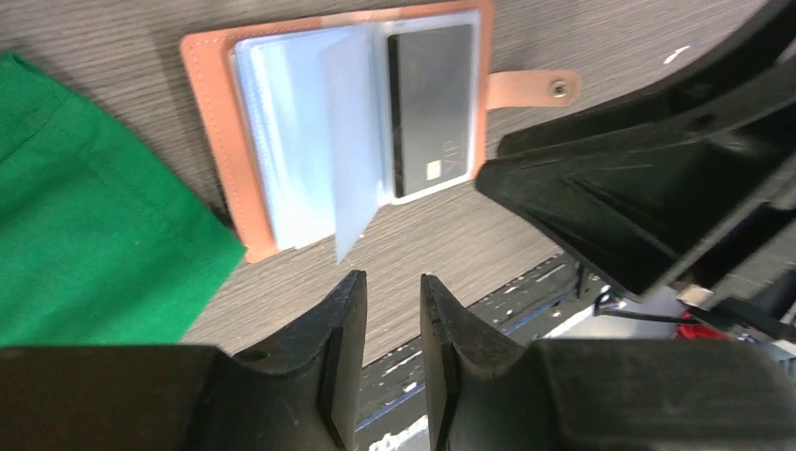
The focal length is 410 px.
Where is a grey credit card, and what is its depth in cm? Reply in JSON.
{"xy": [429, 54], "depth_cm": 20.4}
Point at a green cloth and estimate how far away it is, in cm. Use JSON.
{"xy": [120, 254], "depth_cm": 16.8}
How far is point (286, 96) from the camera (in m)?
0.175
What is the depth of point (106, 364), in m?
0.033
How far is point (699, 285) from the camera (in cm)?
14.4
